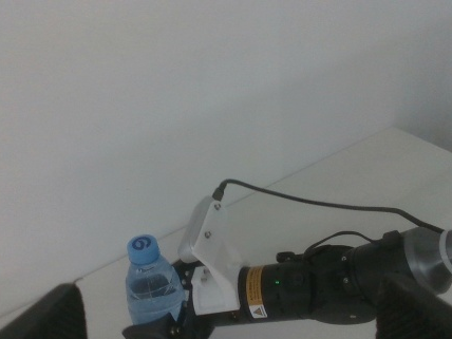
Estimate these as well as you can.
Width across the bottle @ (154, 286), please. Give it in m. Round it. approximately 0.05 metres
